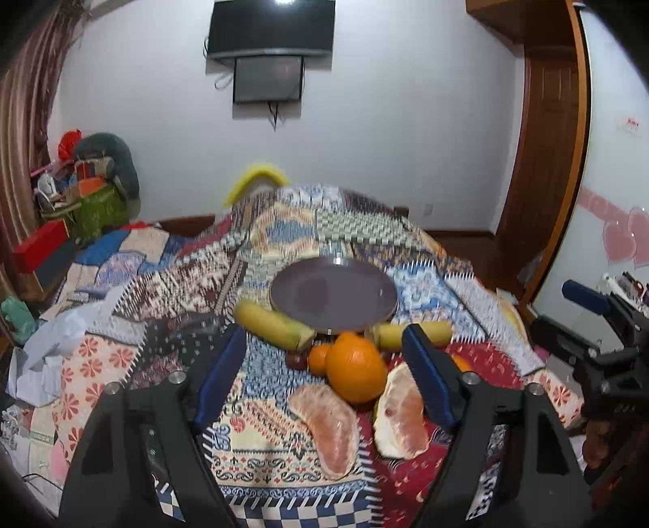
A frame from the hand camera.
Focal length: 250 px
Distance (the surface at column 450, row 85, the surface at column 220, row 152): 5.5 feet.
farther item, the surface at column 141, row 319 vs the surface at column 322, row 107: The surface at column 322, row 107.
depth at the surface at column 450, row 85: 4.3 feet.
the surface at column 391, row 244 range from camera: 1.9 feet.
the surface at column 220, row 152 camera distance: 4.4 feet.
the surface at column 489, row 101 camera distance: 4.6 feet.
